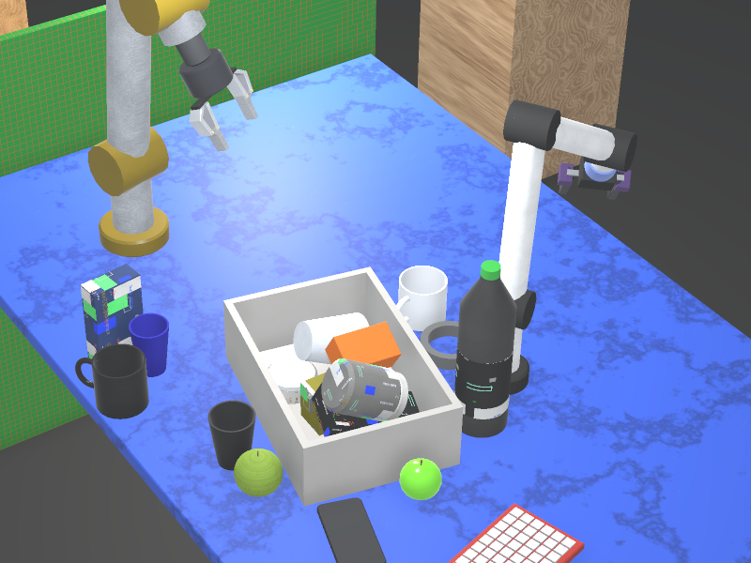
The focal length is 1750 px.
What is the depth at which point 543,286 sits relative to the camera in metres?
3.113

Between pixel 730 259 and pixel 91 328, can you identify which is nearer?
pixel 91 328

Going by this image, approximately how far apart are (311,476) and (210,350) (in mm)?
410

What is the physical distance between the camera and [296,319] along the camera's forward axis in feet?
9.646

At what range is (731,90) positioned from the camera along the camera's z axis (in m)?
4.948

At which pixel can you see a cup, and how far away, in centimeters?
(151, 341), 284.1 centimeters

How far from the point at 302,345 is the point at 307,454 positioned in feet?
0.974

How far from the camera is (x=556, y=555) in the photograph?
2.573 meters

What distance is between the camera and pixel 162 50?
342.3cm

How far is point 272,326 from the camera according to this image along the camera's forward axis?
2.928 metres

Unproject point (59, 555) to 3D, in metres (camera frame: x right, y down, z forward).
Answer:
(-0.630, 0.546, 3.490)

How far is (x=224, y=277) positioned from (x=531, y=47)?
145.0cm

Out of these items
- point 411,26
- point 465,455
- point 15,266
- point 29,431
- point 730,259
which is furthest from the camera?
point 411,26

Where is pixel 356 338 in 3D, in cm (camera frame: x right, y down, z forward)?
(-3.0, 9.0, 277.3)

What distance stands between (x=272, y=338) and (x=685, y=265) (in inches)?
64.74

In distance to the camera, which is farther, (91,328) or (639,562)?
(91,328)

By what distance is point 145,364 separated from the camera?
9.198ft

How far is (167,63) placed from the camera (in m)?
3.447

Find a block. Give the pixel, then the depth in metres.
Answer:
[365, 346], 2.771 metres
